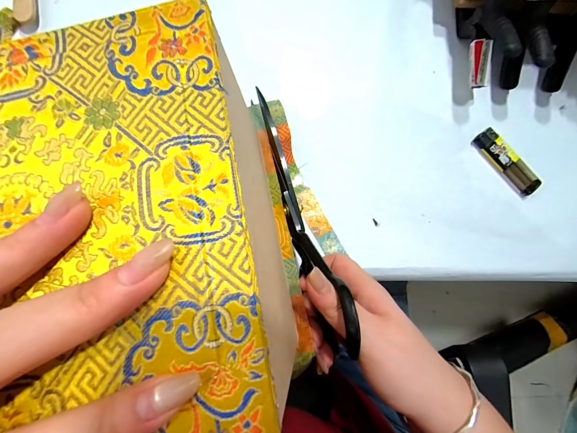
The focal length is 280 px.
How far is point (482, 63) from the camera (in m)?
0.287
